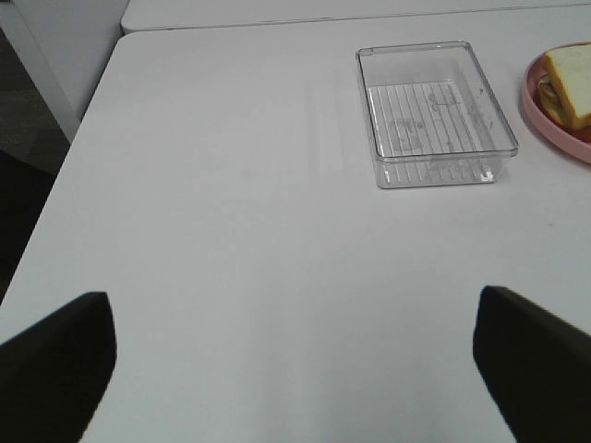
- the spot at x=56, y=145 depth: 170.7 centimetres
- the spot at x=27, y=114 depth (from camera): 183.5 centimetres
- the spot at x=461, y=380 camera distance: 34.3 centimetres
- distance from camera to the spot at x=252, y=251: 42.7 centimetres
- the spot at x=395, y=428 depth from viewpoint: 32.4 centimetres
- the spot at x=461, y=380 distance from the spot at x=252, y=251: 20.3 centimetres
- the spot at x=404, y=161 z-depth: 42.9 centimetres
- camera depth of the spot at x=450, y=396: 33.6 centimetres
